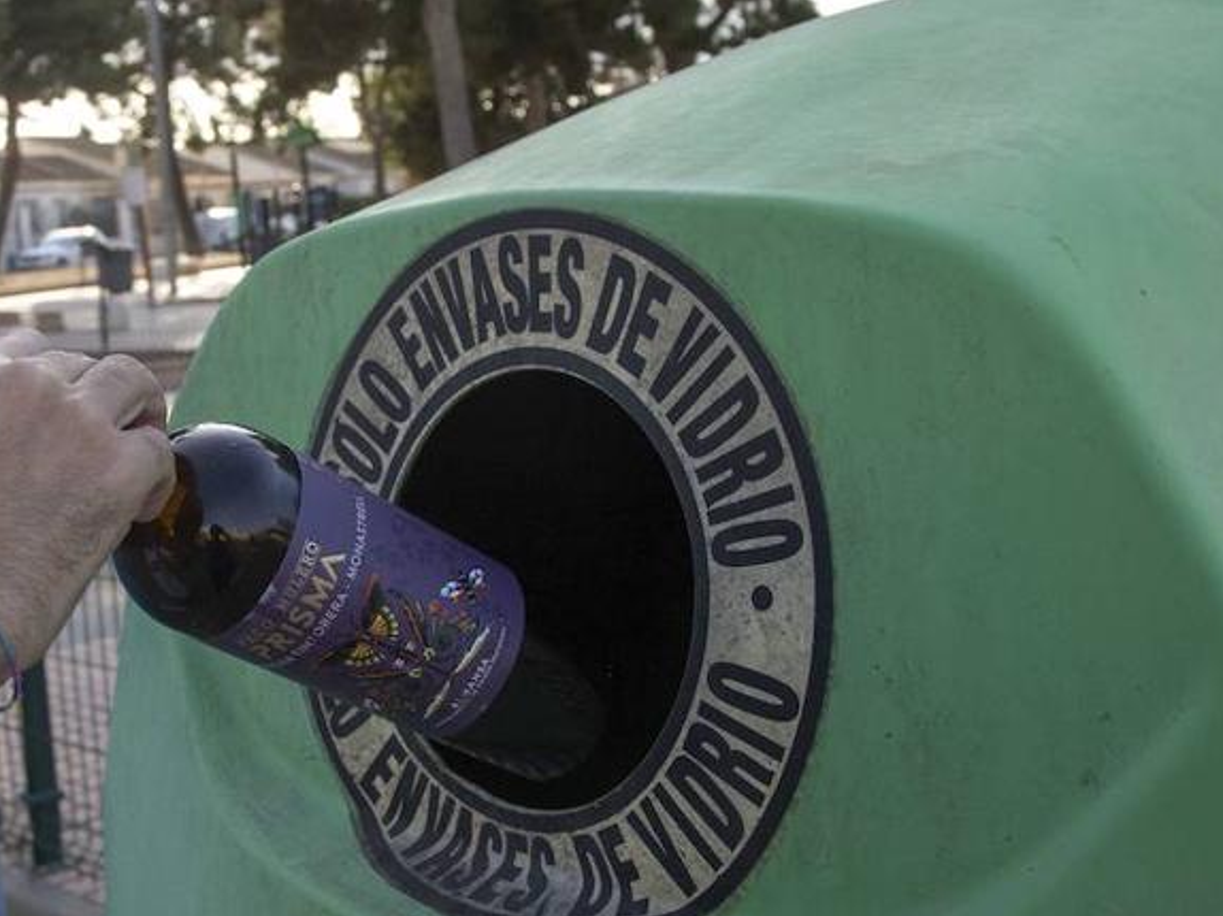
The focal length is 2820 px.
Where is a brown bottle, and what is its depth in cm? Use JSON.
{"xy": [359, 601], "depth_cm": 104.1}
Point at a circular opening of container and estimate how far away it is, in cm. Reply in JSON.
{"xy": [569, 552], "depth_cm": 121.3}
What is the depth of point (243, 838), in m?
1.165
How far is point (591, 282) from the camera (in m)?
1.011
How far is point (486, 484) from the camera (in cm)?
119.2
